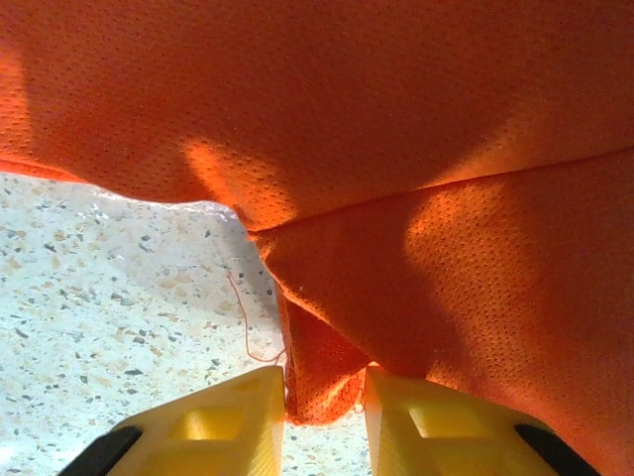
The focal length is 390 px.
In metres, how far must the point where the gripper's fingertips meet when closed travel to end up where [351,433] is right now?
0.04

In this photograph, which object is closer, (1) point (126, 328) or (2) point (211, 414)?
(2) point (211, 414)

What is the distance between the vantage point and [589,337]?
8.9cm

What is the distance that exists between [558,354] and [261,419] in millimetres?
71

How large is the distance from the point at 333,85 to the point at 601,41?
0.05 metres

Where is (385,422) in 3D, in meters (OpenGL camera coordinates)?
(0.012, -0.032, -0.067)

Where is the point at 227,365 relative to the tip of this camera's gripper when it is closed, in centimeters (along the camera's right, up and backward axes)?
(-2.8, -0.2, -2.1)

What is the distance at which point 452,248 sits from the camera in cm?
8.3

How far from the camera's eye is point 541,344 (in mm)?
90

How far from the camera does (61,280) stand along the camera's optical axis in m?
0.10

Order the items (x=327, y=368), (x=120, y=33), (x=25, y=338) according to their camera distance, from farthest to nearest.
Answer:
1. (x=25, y=338)
2. (x=327, y=368)
3. (x=120, y=33)

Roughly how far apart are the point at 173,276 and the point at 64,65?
5.1 centimetres

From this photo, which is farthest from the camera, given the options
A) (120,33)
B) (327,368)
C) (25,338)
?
(25,338)

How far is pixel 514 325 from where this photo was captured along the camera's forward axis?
3.48 inches

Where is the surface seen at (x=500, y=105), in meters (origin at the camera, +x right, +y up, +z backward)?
(0.033, 0.025, -0.069)

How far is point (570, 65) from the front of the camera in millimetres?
67

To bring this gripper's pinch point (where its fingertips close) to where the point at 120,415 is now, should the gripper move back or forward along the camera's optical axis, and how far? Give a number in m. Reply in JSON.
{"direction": "forward", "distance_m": 0.037}

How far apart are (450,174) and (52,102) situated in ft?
0.25

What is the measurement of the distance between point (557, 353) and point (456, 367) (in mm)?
24

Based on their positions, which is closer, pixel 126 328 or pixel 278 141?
pixel 278 141

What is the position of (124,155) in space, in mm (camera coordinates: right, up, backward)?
(-38, 17, -76)

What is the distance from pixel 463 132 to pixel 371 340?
1.87 inches

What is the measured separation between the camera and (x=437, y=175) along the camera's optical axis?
7.6 cm

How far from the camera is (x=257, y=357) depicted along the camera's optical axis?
0.11 m

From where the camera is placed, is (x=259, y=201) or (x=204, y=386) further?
(x=204, y=386)

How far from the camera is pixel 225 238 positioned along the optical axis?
0.304ft

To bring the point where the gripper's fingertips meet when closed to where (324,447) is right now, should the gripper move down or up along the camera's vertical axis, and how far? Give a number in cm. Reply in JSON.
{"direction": "down", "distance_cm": 3.5}
